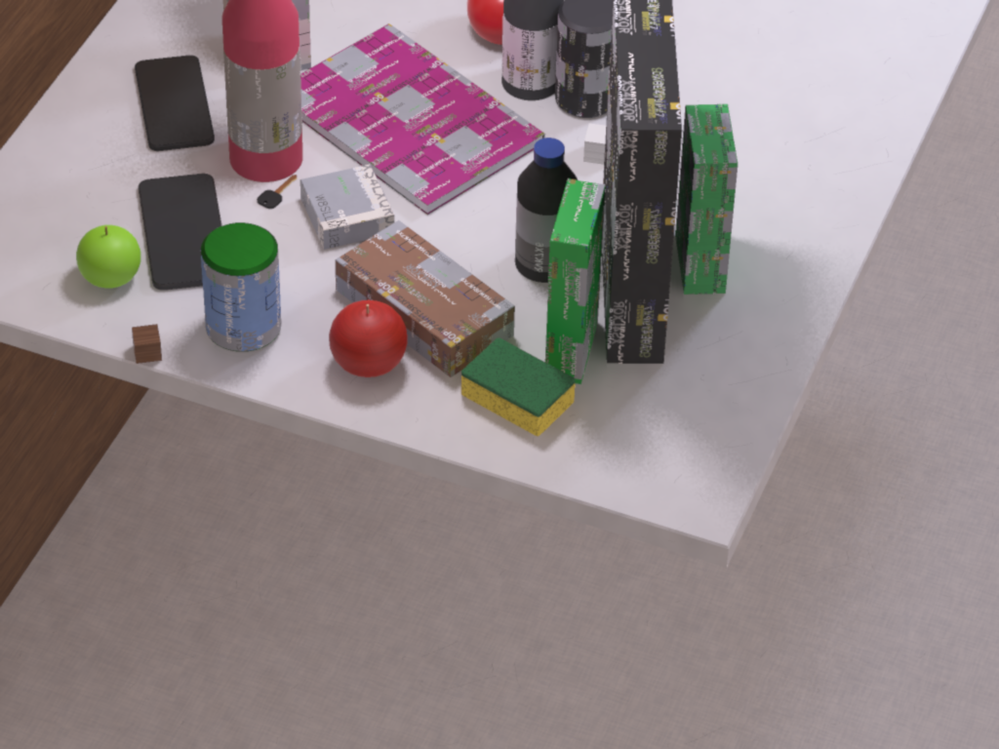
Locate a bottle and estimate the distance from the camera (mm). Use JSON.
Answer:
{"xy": [539, 207], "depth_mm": 3132}

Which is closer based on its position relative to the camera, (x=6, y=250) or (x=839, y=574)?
(x=6, y=250)

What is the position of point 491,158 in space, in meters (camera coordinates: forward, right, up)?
(3.311, -0.009, 0.222)

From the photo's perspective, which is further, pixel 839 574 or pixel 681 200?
pixel 839 574

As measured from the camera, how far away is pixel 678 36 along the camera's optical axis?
11.408ft

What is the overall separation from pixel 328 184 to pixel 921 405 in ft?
4.008

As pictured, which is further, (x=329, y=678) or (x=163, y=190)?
(x=329, y=678)

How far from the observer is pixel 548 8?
10.894 feet

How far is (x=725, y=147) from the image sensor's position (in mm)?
3088

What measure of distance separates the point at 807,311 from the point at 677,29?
1.474ft

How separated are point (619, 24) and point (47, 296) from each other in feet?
2.074

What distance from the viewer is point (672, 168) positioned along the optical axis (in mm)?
2944

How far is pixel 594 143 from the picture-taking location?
331.1cm

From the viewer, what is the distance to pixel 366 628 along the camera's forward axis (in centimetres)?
392.7

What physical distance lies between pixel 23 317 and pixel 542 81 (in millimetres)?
614

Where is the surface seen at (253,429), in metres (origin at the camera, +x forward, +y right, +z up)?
(4.159, -0.318, -0.071)

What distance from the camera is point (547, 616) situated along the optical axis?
394.6 cm

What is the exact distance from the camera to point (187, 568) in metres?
3.990

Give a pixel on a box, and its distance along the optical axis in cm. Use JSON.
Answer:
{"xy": [640, 179], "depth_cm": 295.4}
